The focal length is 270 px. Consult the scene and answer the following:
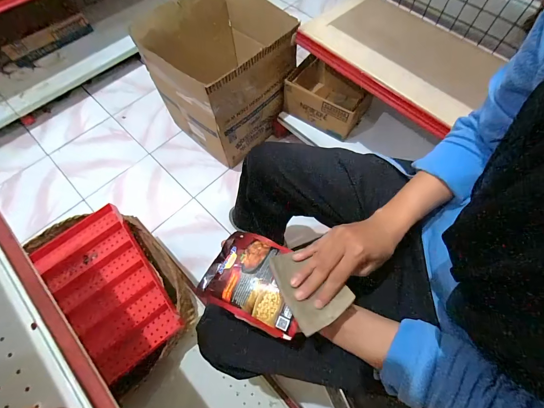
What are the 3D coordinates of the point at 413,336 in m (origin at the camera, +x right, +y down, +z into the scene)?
(0.181, 0.168, 0.345)

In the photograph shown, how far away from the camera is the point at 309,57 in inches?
37.89

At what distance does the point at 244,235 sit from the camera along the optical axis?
0.42 metres

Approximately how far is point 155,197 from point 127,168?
15.9 centimetres

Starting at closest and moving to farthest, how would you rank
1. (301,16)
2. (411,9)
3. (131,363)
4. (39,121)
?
(131,363)
(411,9)
(39,121)
(301,16)

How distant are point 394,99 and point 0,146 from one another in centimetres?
152.4

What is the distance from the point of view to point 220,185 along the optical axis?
3.556 ft

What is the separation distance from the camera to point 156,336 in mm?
639

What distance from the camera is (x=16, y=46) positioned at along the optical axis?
1216mm

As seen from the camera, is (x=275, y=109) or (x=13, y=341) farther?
(x=275, y=109)

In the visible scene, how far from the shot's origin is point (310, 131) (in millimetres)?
1045

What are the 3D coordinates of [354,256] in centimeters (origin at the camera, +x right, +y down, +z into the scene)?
(9.7, 6.1, 31.8)

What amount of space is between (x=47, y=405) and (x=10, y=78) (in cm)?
150.7

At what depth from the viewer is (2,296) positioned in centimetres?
39.4

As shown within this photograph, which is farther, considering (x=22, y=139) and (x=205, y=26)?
(x=22, y=139)

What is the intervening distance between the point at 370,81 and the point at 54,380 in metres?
0.86

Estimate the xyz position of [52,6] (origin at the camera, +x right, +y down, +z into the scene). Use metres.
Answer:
(-0.933, -0.843, 1.175)

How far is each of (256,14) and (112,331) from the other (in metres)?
1.14

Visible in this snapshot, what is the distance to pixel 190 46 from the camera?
1077mm

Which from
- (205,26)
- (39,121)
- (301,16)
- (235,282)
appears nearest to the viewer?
(235,282)

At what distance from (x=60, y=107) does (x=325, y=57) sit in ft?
4.01

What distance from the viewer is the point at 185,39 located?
1040 millimetres

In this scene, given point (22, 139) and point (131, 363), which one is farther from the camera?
point (22, 139)
